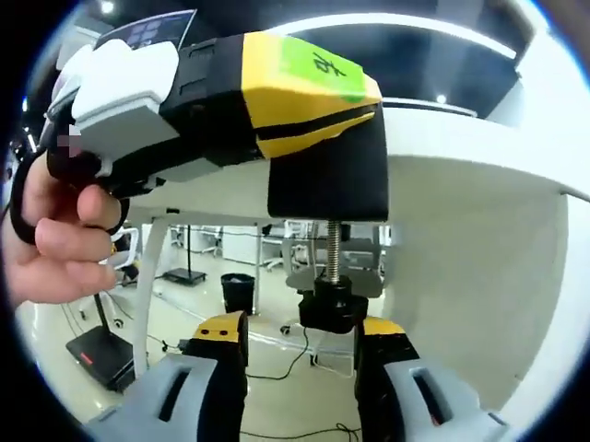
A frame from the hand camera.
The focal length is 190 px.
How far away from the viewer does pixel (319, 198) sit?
7.6cm

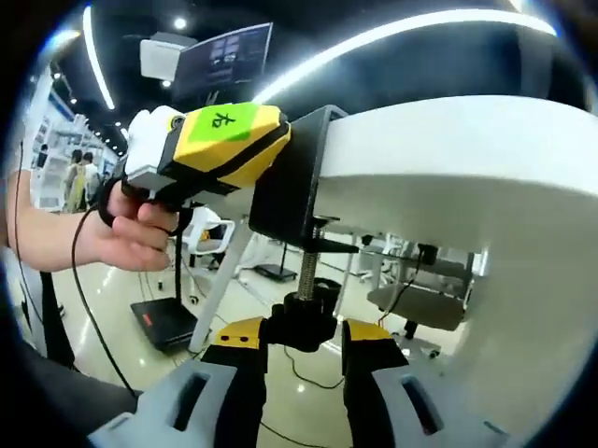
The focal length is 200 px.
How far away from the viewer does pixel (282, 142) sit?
7.6cm

